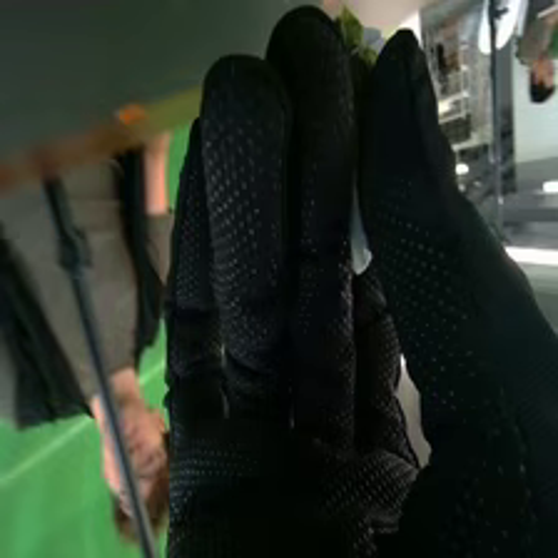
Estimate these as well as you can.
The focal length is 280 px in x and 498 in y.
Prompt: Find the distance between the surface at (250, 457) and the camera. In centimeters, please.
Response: Approximately 7.5cm

